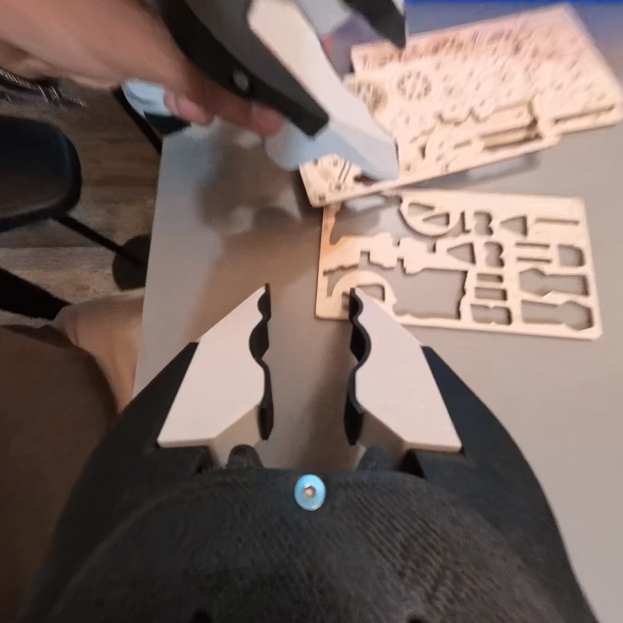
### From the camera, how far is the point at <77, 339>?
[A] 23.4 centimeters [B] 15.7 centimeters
A

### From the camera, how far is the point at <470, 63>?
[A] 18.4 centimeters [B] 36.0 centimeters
A

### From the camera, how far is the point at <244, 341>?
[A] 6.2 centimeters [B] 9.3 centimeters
B

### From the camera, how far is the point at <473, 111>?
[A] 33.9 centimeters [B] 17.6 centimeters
B

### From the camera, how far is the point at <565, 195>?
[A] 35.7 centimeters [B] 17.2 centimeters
B

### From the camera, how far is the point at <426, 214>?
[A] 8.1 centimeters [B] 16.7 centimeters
B

